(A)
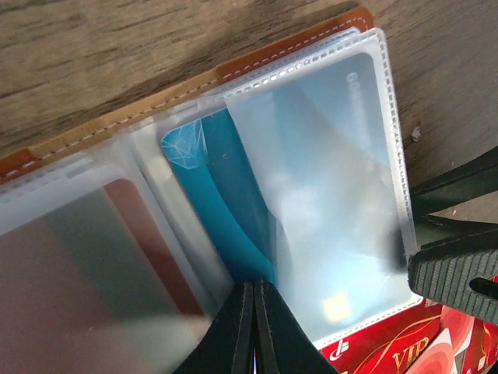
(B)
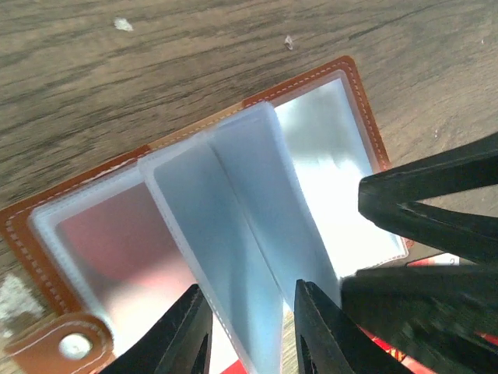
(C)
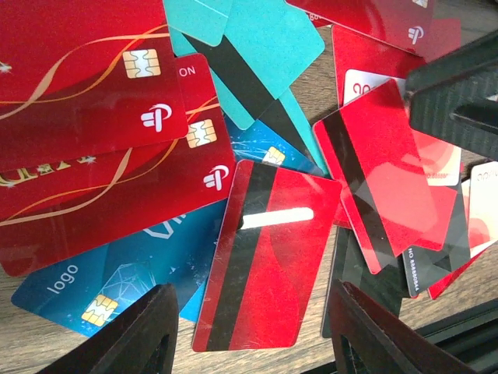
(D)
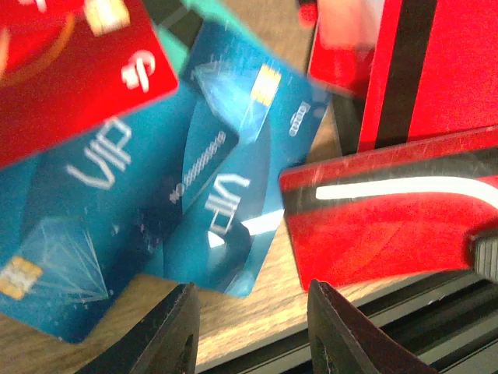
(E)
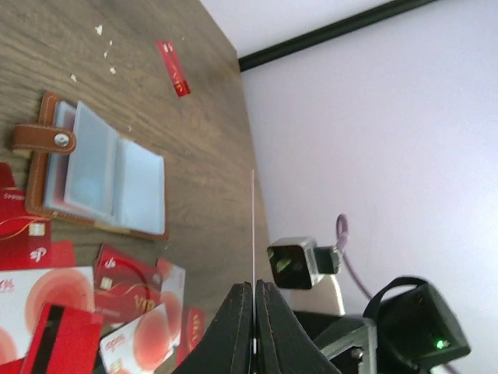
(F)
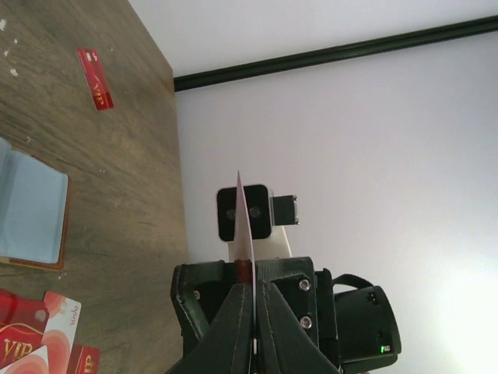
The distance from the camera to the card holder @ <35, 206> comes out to 28.2 cm.
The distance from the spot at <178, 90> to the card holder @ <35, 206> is 68.2 cm.
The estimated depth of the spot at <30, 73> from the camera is 31.8 cm.
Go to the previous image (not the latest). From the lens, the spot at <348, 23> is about 79.7 cm away.
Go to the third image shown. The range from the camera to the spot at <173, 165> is 11.2 cm.
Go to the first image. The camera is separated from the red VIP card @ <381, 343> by 14.3 cm.
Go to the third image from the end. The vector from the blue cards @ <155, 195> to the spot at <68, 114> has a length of 3.3 cm.
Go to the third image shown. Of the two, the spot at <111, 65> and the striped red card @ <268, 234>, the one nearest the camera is the spot at <111, 65>.
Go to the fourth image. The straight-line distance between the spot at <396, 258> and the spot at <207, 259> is 7.4 cm.
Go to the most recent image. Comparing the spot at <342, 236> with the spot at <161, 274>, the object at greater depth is the spot at <342, 236>.
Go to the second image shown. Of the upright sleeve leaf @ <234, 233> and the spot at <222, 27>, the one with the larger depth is the spot at <222, 27>.
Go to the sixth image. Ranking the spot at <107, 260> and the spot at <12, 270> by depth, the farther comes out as the spot at <107, 260>.
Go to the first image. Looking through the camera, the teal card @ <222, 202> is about 8.1 cm away.
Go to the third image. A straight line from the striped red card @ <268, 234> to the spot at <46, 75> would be 9.8 cm long.
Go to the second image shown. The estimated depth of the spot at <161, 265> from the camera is 13.0 cm.
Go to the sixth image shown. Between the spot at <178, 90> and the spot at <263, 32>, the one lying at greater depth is the spot at <178, 90>.
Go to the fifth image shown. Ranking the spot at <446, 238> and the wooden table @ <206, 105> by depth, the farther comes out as the spot at <446, 238>.
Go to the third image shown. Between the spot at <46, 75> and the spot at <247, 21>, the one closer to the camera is the spot at <46, 75>.
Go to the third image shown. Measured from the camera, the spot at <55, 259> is 10.3 cm away.
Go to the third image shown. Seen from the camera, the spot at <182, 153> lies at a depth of 11.3 cm.
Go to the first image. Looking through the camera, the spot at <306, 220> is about 9.3 cm away.
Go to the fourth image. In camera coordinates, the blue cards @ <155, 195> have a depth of 9.7 cm.
